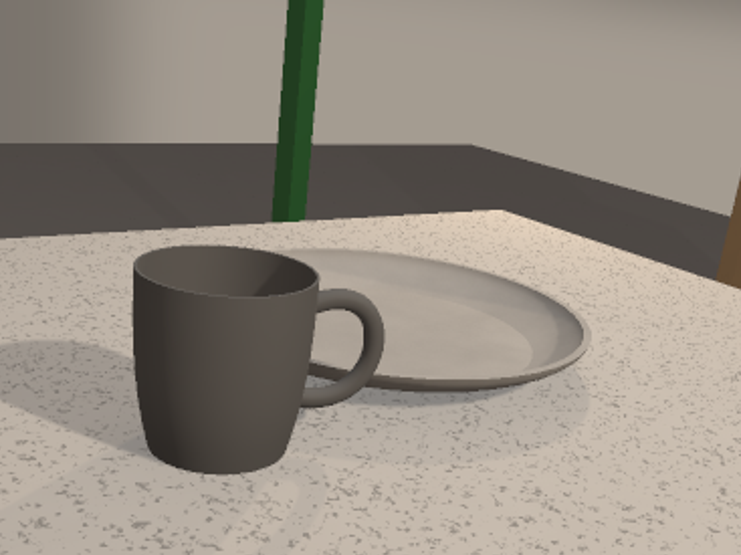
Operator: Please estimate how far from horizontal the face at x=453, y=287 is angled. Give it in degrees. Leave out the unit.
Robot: 27
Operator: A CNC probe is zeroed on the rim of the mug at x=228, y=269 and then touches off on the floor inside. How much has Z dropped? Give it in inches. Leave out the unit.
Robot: 3
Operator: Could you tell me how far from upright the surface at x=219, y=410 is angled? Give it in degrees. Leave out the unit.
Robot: 6
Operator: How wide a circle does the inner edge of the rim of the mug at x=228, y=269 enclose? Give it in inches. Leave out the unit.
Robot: 3
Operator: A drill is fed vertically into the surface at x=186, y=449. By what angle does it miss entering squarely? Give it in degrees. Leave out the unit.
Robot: 78
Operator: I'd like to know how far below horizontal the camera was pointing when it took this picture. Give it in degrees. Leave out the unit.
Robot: 16
